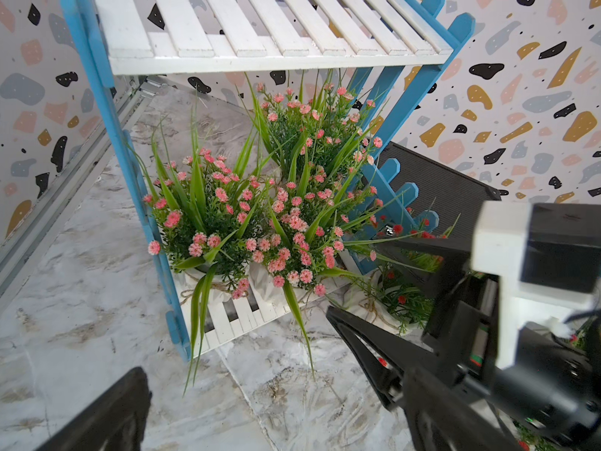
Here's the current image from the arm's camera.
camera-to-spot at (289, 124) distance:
0.271 metres.
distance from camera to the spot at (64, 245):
0.299 metres.
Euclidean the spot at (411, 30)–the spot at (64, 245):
0.444 metres.
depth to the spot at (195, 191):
0.211 metres.
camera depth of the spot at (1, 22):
0.260 metres.
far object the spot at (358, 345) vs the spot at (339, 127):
The spot at (339, 127).
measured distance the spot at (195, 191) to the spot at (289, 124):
0.122 metres.
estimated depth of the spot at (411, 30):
0.227 metres.
